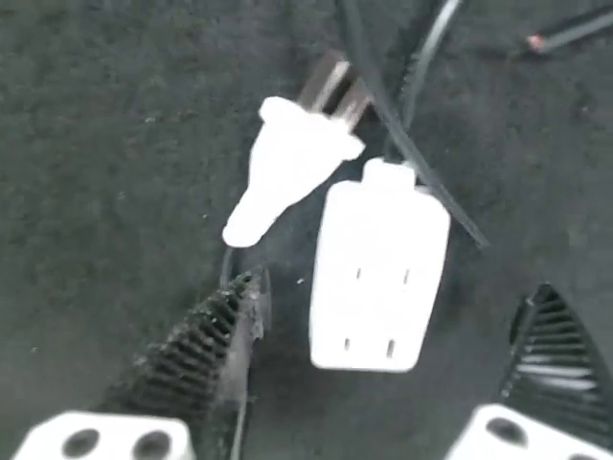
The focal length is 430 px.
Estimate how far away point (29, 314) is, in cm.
12.4
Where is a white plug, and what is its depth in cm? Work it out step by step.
Pixel: (384, 232)
Opposite edges: (365, 369), (393, 164)
Size in pixels = √((393 - 365)² + (369 - 164)²) = 207 px
True size ≈ 5.5 cm
Depth = focal length · true size / size in pixels = 430 · 5.5 / 207 = 11.4 cm
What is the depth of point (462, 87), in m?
0.112
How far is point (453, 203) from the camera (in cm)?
12.2
